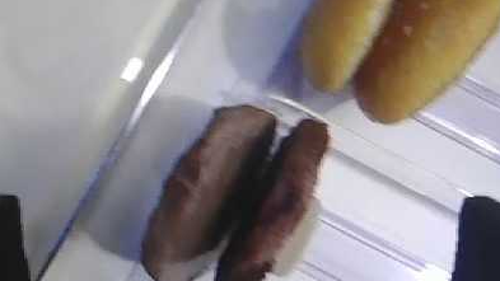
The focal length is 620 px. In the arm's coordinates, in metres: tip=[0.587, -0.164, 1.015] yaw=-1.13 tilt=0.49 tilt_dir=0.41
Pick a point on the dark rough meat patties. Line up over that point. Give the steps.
Dark rough meat patties: at (236, 211)
Where the gripper would land: (235, 196)
Gap right in the picture ~ 0.001 m
Gap up in the picture ~ -0.008 m
Picture right, in the arm's axes = (cos(yaw), sin(yaw)) = (cos(-1.13), sin(-1.13)) = (0.427, -0.904)
Picture up, in the arm's axes = (-sin(yaw), cos(yaw)) = (0.904, 0.427)
Move = gap right * picture right + gap up * picture up = 0.001 * (0.427, -0.904) + (-0.008) * (0.904, 0.427) = (-0.007, -0.004) m
Goal = tip + move = (0.587, -0.164) + (-0.007, -0.004) = (0.580, -0.168) m
Distance to move = sqrt((-0.007)**2 + (-0.004)**2) = 0.008 m
Already lined up (within 0.02 m)? 0.008 < 0.02, so yes
